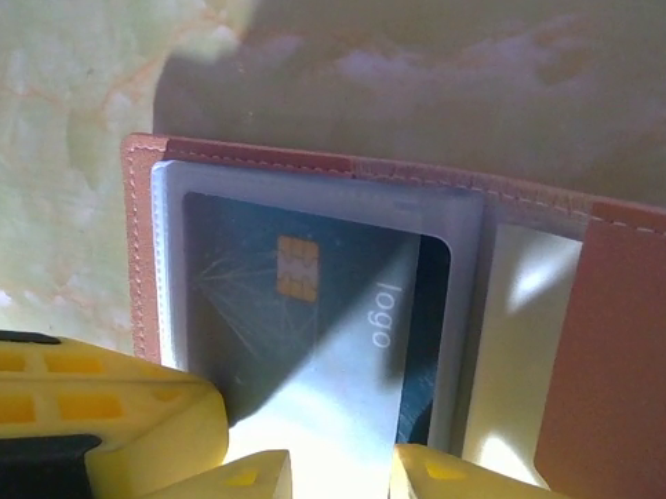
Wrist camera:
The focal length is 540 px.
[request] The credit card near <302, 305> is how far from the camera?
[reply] 3.7 inches
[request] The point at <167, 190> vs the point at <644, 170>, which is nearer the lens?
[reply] the point at <644, 170>
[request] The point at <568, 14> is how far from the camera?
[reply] 3.1 inches
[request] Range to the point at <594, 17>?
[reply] 3.0 inches
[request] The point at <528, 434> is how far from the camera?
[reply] 3.4 inches
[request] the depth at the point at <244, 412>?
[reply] 4.3 inches
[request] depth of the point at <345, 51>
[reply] 3.8 inches
